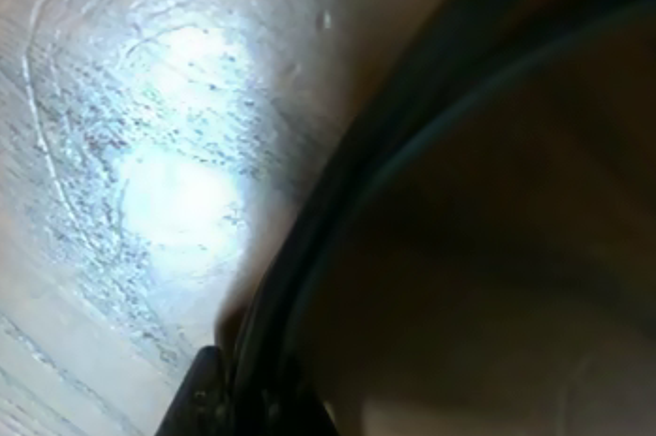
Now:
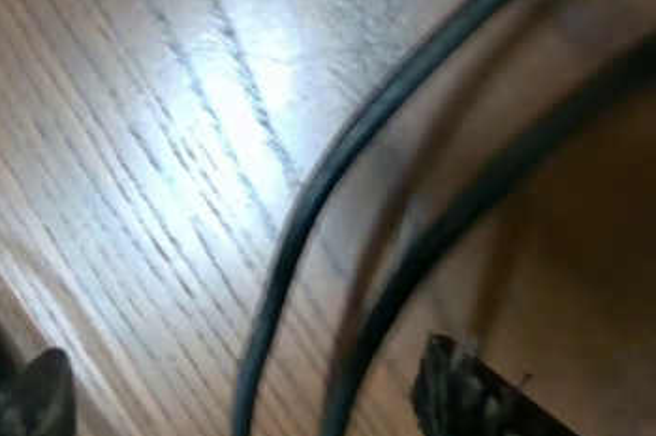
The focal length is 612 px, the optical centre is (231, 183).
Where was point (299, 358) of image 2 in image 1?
out of view
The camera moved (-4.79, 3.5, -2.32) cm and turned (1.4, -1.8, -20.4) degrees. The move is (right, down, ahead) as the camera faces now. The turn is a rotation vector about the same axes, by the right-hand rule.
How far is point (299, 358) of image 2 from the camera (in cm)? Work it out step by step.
Same point in image 1: out of view, so can't triangulate
Depth by eye ≈ 15.1 cm
